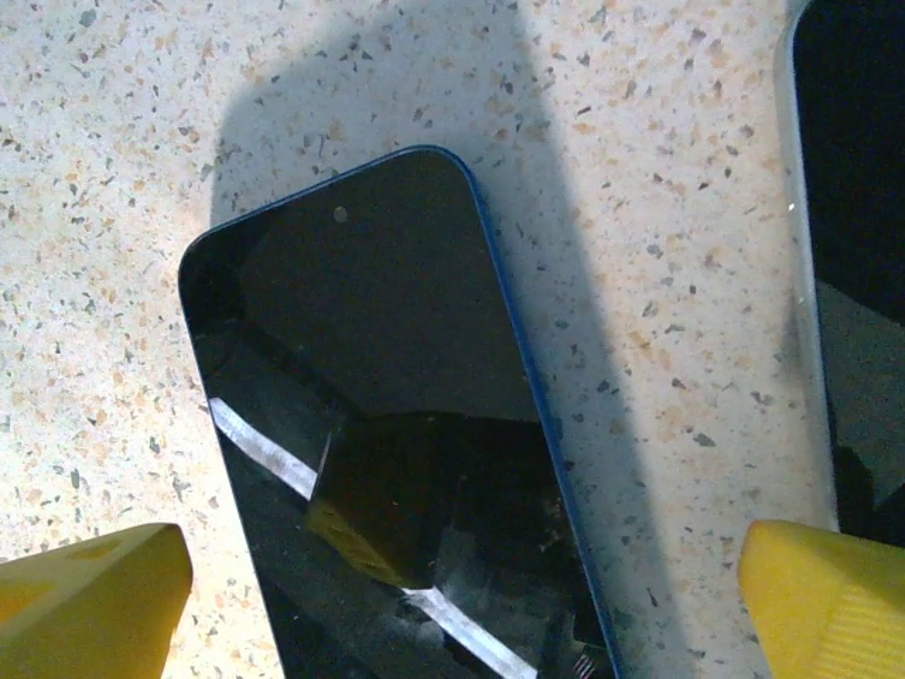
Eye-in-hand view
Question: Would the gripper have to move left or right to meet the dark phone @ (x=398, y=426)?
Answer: left

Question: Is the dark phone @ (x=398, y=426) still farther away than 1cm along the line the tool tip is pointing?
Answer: yes

